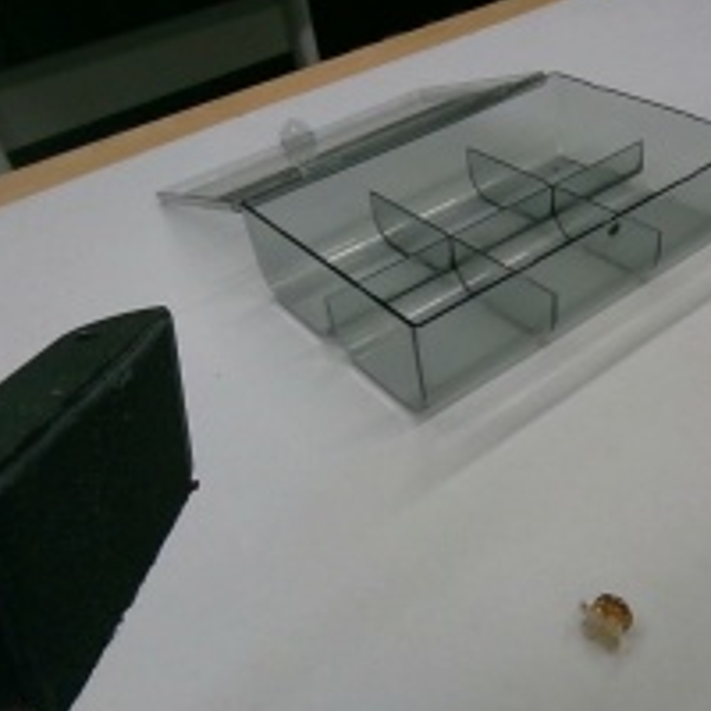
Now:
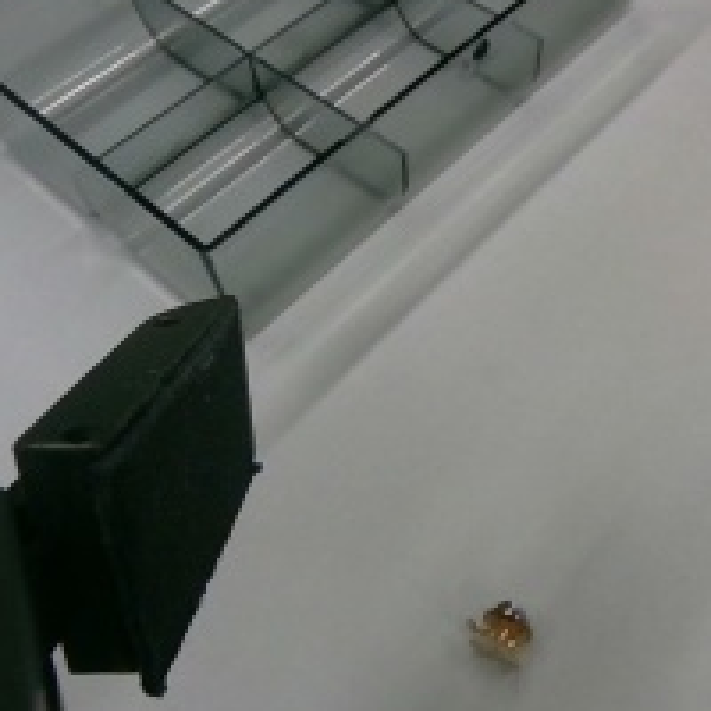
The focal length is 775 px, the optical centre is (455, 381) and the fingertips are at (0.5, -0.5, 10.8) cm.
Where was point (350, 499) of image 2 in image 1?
[492, 524]
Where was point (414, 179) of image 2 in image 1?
[560, 322]
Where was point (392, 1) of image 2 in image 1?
[553, 215]
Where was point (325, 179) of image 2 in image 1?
[492, 319]
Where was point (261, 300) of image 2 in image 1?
[444, 390]
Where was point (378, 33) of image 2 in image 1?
[540, 236]
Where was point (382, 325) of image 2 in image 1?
[528, 417]
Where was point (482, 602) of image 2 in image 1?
[592, 594]
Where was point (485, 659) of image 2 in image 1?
[589, 641]
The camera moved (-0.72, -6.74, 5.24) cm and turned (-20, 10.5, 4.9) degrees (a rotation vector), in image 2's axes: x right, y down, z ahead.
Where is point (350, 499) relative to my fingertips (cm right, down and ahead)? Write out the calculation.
In image 1: (492, 524)
Lens distortion: small
Without the rotation = (492, 524) rotated by (20, -10.5, -4.9) degrees = (349, 253)
Parallax in y = 253 − 499 = -246 px
Pixels from centre = 253 − 381 = -128 px
Depth = (focal length × move down − pixels from centre × move ahead) / parallax = (775 × (-6.74) − (-128) × 5.24) / (-246) = (-5223.5 − (-670.72)) / (-246) = -4552.78 / (-246) = 18.5 cm
Right of the camera = (x − centre x) × depth / focal length = (350 − 455) × 18.5 / 775 = -2.5 cm
Down from the camera = (y − centre y) × depth / focal length = (499 − 381) × 18.5 / 775 = 2.8 cm
Offset = (right, down, depth) − fingertips = (-2.5, 2.8, 18.5) − (0.5, -0.5, 10.8) = (-3.0, 3.3, 7.7) cm
Between the fingers? no
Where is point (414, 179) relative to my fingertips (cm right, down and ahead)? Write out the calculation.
In image 1: (560, 322)
Lens distortion: small
Without the rotation = (560, 322) rotated by (20, -10.5, -4.9) degrees = (401, 28)
Parallax in y = 28 − 179 = -151 px
Pixels from centre = 28 − 381 = -353 px
Depth = (focal length × move down − pixels from centre × move ahead) / parallax = (775 × (-6.74) − (-353) × 5.24) / (-151) = (-5223.5 − (-1849.72)) / (-151) = -3373.78 / (-151) = 22.3 cm
Right of the camera = (x − centre x) × depth / focal length = (414 − 455) × 22.3 / 775 = -1.2 cm
Down from the camera = (y − centre y) × depth / focal length = (179 − 381) × 22.3 / 775 = -5.8 cm
Offset = (right, down, depth) − fingertips = (-1.2, -5.8, 22.3) − (0.5, -0.5, 10.8) = (-1.7, -5.3, 11.5) cm
Between the fingers? no
